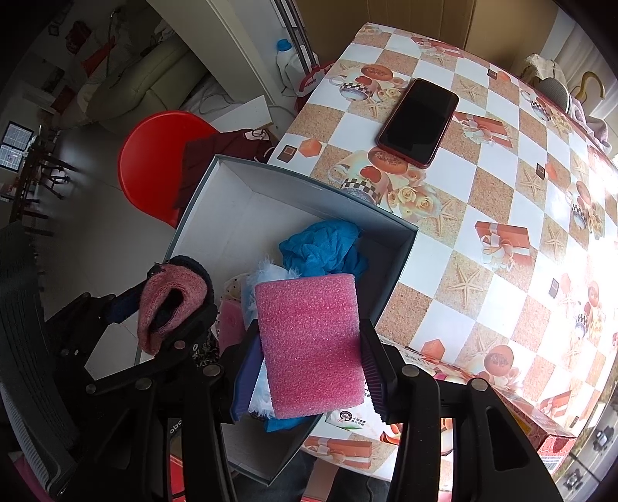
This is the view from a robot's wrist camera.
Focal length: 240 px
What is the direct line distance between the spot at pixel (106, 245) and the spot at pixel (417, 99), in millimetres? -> 1771 millimetres
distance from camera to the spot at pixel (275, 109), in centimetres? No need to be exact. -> 94 centimetres
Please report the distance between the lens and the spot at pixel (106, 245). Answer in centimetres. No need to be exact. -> 115 centimetres
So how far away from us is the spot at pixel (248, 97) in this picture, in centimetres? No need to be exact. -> 93 centimetres
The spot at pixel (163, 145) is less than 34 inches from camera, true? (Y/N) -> Y
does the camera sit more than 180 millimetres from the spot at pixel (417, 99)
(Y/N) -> Y
